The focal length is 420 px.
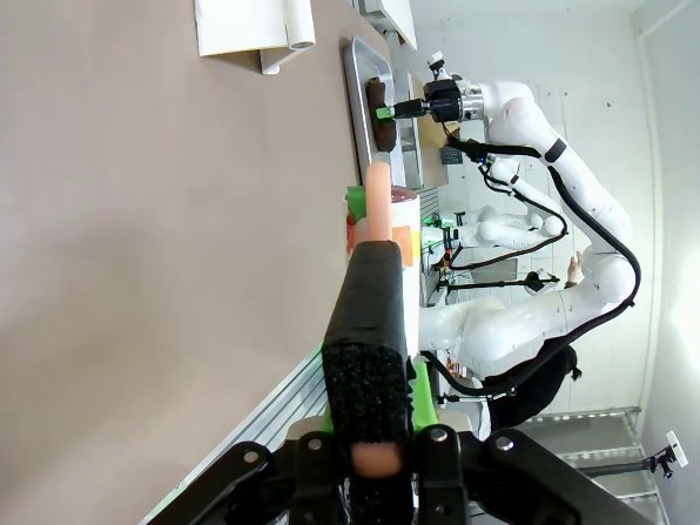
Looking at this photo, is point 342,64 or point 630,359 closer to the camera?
point 342,64

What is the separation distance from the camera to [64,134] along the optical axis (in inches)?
8.71

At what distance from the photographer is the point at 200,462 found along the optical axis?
1.059ft

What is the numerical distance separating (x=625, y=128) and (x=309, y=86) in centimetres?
410.4

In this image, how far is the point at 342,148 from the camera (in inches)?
27.61

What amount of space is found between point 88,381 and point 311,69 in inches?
20.87

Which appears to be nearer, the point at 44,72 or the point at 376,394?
the point at 376,394

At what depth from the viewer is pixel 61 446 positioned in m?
0.201

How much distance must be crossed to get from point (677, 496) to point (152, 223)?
14.500 feet

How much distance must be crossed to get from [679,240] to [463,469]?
4.194 metres

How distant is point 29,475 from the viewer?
174 millimetres

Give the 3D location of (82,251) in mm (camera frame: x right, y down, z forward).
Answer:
(-173, -9, 237)

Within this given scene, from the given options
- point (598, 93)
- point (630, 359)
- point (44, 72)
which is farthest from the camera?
point (630, 359)

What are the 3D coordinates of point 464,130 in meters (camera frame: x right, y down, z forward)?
(1.120, -1.310, 3.960)

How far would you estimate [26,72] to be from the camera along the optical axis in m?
0.187

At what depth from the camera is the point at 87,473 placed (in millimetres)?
215

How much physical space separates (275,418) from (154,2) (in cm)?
43.3

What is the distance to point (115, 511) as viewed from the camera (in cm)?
22.7

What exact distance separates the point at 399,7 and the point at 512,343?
1271mm

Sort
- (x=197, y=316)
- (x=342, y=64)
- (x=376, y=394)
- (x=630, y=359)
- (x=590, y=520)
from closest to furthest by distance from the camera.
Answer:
(x=590, y=520) < (x=376, y=394) < (x=197, y=316) < (x=342, y=64) < (x=630, y=359)

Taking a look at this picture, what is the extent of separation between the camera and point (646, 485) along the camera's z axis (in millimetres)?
3083

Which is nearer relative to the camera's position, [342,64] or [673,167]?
[342,64]

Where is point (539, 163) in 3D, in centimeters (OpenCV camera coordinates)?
(183.1, -97.7, 377.4)
